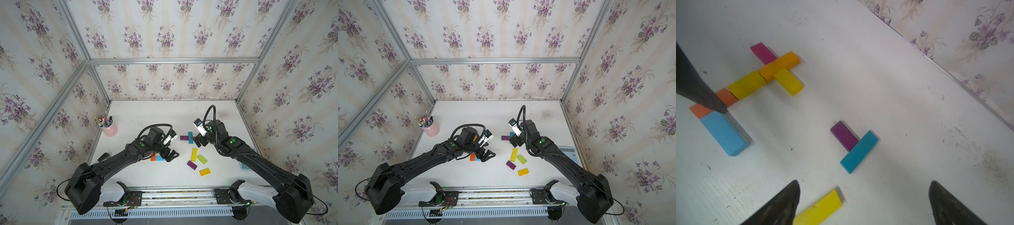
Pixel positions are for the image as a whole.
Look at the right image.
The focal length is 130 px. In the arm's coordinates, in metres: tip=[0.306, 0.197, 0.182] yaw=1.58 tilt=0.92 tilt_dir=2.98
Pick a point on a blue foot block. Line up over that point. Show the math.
Blue foot block: at (725, 132)
Where the gripper would land: (841, 182)
Error right in the picture ≈ -0.212 m
Error up in the picture ≈ 0.072 m
Picture right, in the arm's axes = (cos(yaw), sin(yaw)) = (cos(1.58), sin(1.58)) = (-0.009, 1.000)
Picture up, in the arm's axes = (-sin(yaw), cos(yaw)) = (-1.000, -0.009)
Move = error right × picture right + error up × picture up = -0.212 × (-0.009, 1.000) + 0.072 × (-1.000, -0.009) = (-0.070, -0.213) m
Goal = tip + move = (0.306, 0.197) + (-0.070, -0.213) = (0.236, -0.016) m
Length of the move = √((-0.070)² + (-0.213)²) = 0.224 m
Already lined up (within 0.02 m)? 0.224 ≥ 0.02, so no
